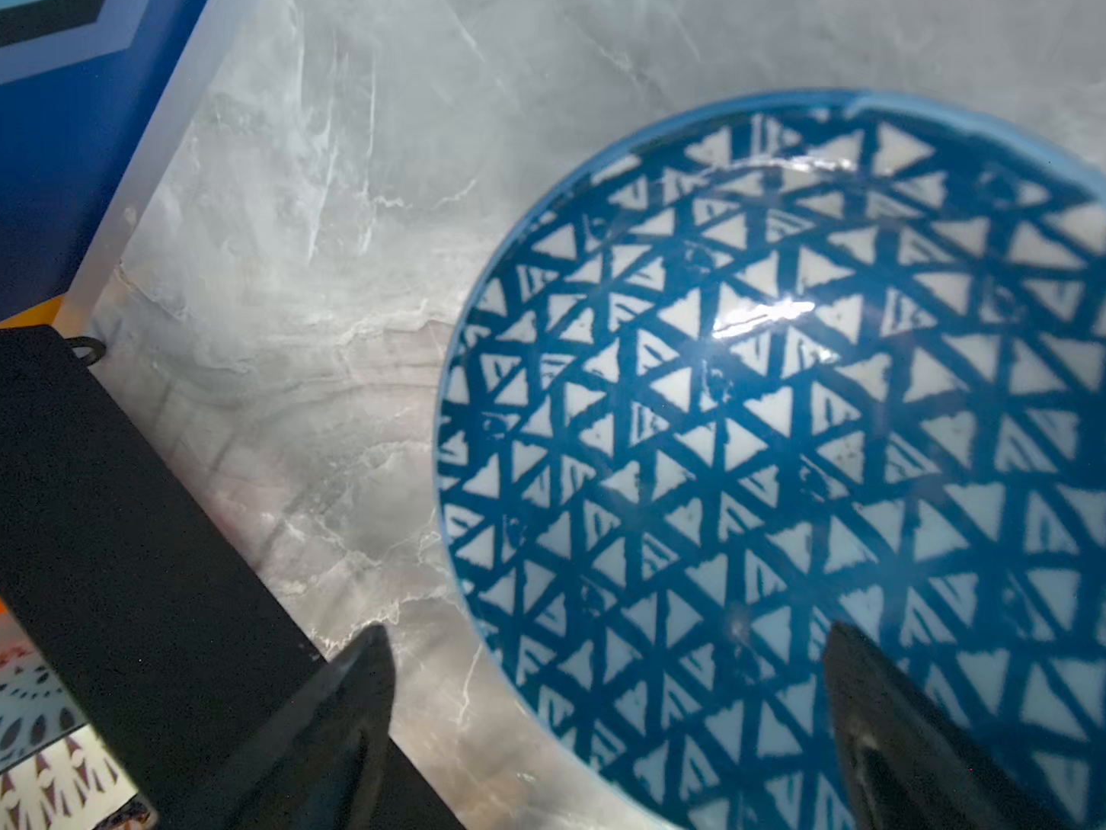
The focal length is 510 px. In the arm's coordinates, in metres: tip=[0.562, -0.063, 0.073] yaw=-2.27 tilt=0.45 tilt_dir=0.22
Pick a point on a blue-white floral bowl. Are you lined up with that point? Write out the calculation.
Blue-white floral bowl: pixel (846, 370)
Going straight down, the gripper lands at: (672, 511)
Error right in the image ≈ 0.040 m
Error up in the image ≈ 0.044 m
Image right, in the arm's axes = (cos(yaw), sin(yaw)) = (cos(-2.27), sin(-2.27)) = (-0.644, -0.765)
Image up, in the arm's axes = (-sin(yaw), cos(yaw)) = (0.765, -0.644)
Move = error right * image right + error up * image up = 0.040 * (-0.644, -0.765) + 0.044 * (0.765, -0.644) = (0.008, -0.059) m
Goal = tip + move = (0.562, -0.063) + (0.008, -0.059) = (0.570, -0.122) m
Length of the move = sqrt(0.008^2 + (-0.059)^2) = 0.060 m
Lined up (within 0.02 m)? 0.060 >= 0.02, so no
